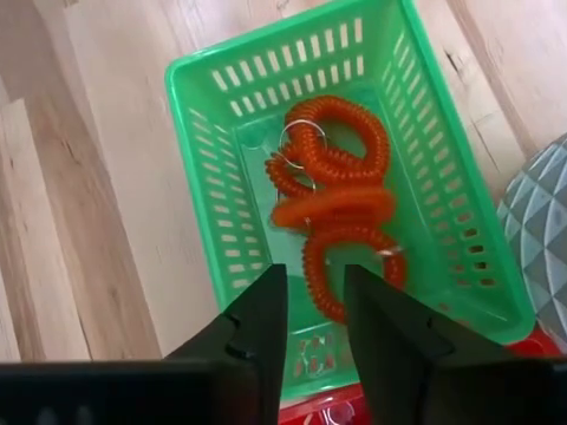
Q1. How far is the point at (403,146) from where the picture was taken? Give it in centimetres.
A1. About 19.8 cm

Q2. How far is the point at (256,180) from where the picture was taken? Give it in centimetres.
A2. About 22.1 cm

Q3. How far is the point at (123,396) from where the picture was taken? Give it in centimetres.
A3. About 3.5 cm

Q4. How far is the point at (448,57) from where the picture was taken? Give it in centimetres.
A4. About 21.6 cm

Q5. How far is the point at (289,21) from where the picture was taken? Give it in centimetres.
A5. About 17.0 cm

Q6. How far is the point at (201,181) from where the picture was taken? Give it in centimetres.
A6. About 17.2 cm

